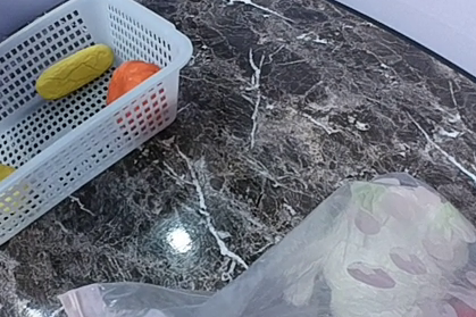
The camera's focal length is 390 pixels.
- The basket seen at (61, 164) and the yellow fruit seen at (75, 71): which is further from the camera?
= yellow fruit
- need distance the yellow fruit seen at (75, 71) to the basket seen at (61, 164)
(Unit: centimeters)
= 19.3
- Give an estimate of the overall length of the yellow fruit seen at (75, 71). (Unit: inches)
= 4.7
